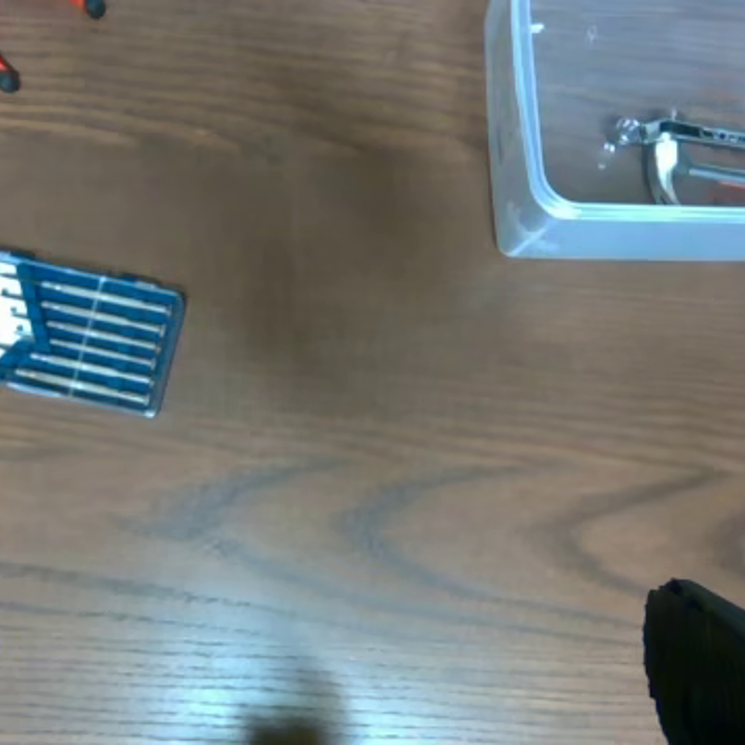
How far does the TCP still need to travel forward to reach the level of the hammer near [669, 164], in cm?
It's 33.9 cm.
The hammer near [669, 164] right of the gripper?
Yes.
